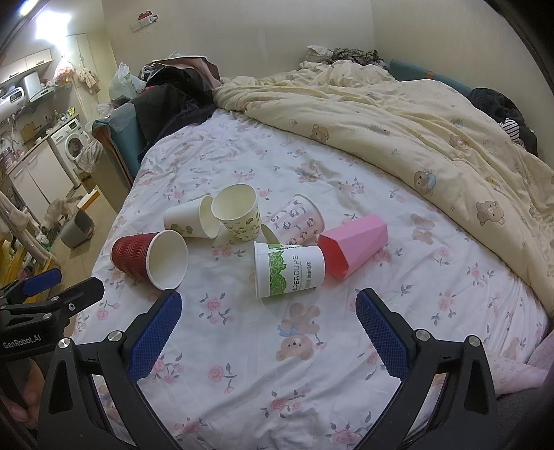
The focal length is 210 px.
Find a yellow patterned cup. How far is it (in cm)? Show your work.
Location: (235, 205)
Opposite edges: (231, 185), (240, 239)
Apparent span = sqrt((240 - 231)^2 + (239 - 185)^2) = 55 px
Real span ≈ 8.4 cm
Depth = focal length * real span / apparent span = 210 * 8.4 / 55 = 32.1 cm
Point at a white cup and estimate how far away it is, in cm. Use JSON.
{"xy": [193, 219], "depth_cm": 30.9}
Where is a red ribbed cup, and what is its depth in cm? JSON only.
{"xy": [130, 250], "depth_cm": 25.9}
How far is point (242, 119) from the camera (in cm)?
71.8
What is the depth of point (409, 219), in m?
0.309
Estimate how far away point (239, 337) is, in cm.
23.7
